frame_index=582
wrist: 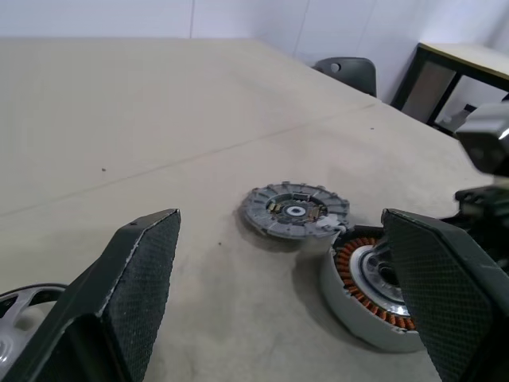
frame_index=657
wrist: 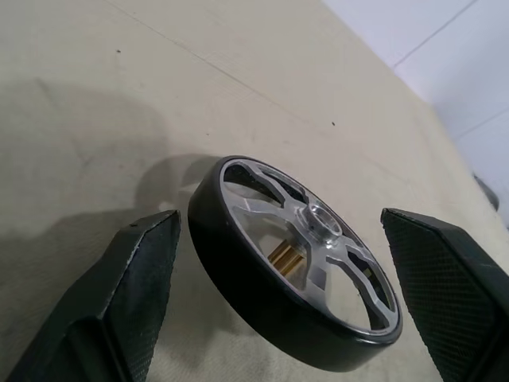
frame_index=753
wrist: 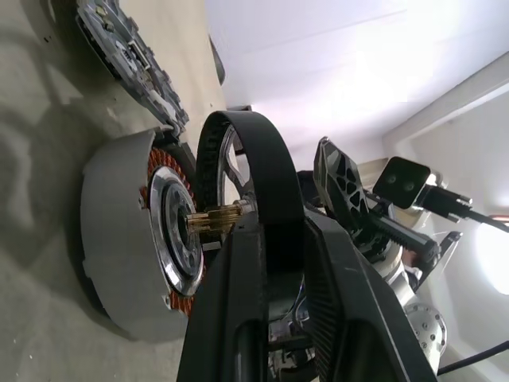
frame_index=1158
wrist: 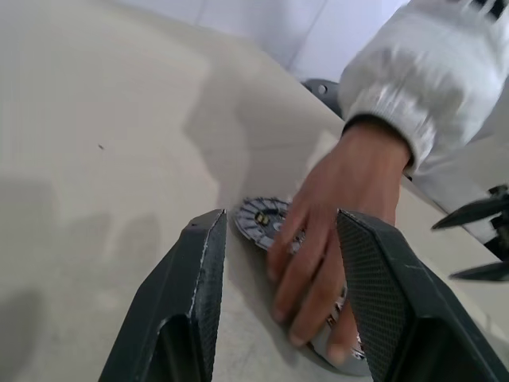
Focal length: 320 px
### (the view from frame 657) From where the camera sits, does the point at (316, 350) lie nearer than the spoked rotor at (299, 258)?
Yes.

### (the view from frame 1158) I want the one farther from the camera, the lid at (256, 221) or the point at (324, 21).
point at (324, 21)

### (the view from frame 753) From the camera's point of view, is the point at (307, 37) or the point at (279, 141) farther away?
point at (307, 37)

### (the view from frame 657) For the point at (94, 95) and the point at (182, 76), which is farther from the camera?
point at (182, 76)

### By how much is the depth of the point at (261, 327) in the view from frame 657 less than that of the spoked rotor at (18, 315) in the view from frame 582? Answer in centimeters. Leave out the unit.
5.6

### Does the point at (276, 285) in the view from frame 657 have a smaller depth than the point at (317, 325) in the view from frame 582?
Yes.

